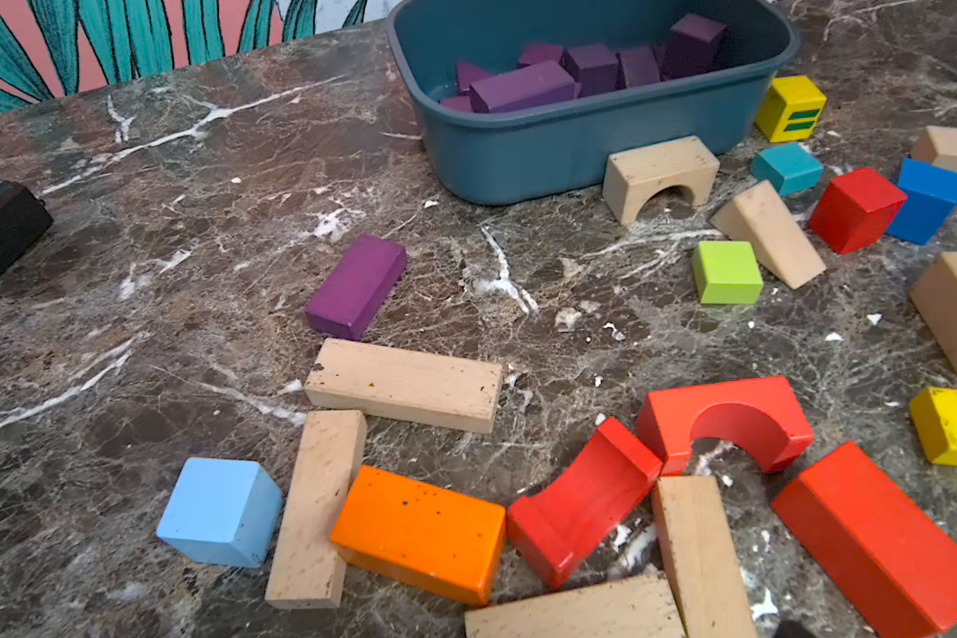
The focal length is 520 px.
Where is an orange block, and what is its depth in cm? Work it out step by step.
Pixel: (420, 535)
Edge pixels: (341, 512), (500, 560)
Apparent size = √((500 − 341)² + (560 − 512)²) = 166 px
Real size ≈ 6.1 cm
Depth = focal length × real size ÷ apparent size = 520 × 6.1 ÷ 166 = 19.1 cm
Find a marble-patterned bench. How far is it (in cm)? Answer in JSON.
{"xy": [16, 547], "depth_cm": 21.6}
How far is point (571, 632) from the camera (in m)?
0.183
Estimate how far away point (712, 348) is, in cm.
26.8
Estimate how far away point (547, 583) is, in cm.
20.0
